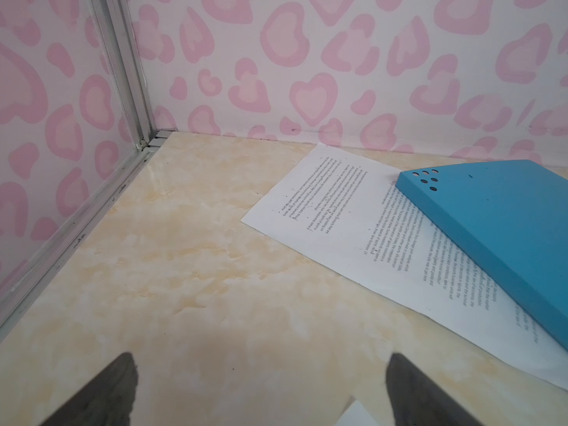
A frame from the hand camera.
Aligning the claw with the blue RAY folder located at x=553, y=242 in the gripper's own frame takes 29.2 centimeters right and 4.6 centimeters down.
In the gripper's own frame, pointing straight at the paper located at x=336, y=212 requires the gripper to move down.
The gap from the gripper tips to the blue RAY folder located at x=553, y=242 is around 33.3 centimeters.
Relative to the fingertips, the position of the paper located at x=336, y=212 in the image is higher.
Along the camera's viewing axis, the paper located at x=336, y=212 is 30.3 centimeters out.
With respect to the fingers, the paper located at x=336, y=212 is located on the right.
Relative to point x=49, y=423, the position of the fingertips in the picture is higher.
